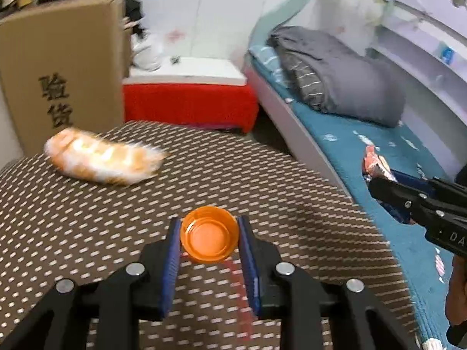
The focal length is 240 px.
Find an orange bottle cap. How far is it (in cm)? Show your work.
Position in the image: (210, 239)
Opposite edges: (209, 205), (209, 264)
Span in pixels = 264 - 205 = 59 px
Physical span ~ 3.2 cm
Depth = focal length * physical span / span in pixels = 240 * 3.2 / 59 = 13.0 cm
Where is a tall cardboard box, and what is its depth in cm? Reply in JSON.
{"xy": [61, 70], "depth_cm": 62.0}
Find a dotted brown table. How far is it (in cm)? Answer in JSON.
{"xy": [53, 254], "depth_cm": 17.6}
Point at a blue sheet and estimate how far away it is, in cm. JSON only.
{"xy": [359, 147], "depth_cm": 94.2}
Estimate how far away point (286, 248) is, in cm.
22.5
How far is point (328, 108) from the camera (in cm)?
104.2
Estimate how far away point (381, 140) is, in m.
1.057
